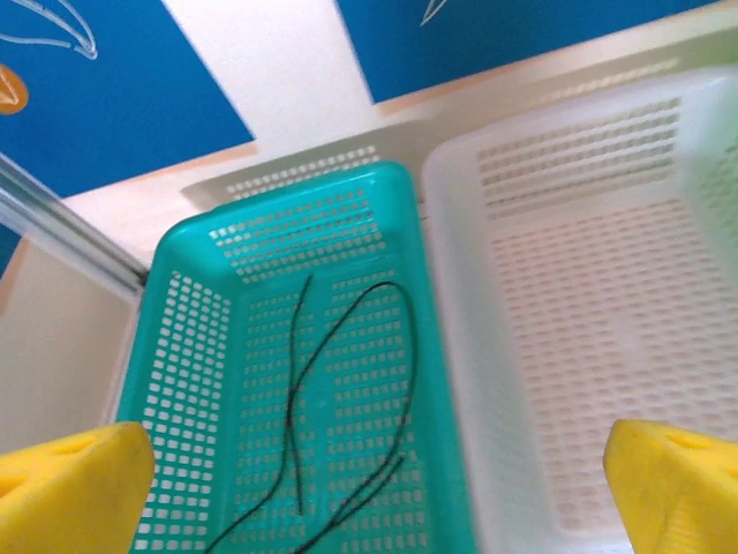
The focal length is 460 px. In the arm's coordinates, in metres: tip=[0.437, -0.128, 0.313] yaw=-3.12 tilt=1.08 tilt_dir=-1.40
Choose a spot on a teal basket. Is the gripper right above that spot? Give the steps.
Teal basket: at (185, 345)
Going straight down, the gripper lands at: (474, 532)
Error right in the image: about -0.252 m
Error up in the image: about 0.165 m
Image right, in the arm's axes = (cos(yaw), sin(yaw)) = (cos(-3.12), sin(-3.12)) = (-1.000, -0.022)
Image up, in the arm's axes = (-sin(yaw), cos(yaw)) = (0.022, -1.000)
Move = error right * image right + error up * image up = -0.252 * (-1.000, -0.022) + 0.165 * (0.022, -1.000) = (0.256, -0.159) m
New position = tip + move = (0.437, -0.128) + (0.256, -0.159) = (0.693, -0.287) m
Length of the move = sqrt(0.256^2 + (-0.159)^2) = 0.301 m
Lined up (within 0.02 m)? 0.301 >= 0.02, so no
